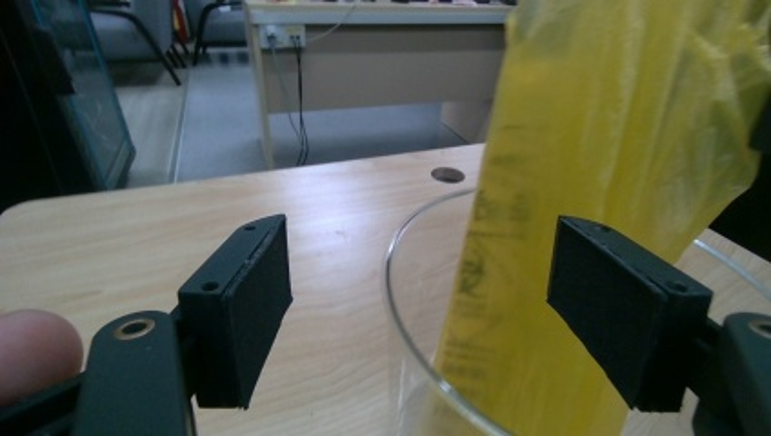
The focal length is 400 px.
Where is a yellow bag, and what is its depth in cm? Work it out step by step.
Position in the image: (635, 77)
Edges: (481, 182), (700, 229)
Size in pixels = √((700 − 481)² + (229 − 182)²) = 224 px
Real size ≈ 8.9 cm
Distance = focal length × real size ÷ size in pixels = 400 × 8.9 ÷ 224 = 15.9 cm
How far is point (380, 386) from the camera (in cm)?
29.6
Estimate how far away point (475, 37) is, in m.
1.769
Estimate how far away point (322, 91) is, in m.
1.621
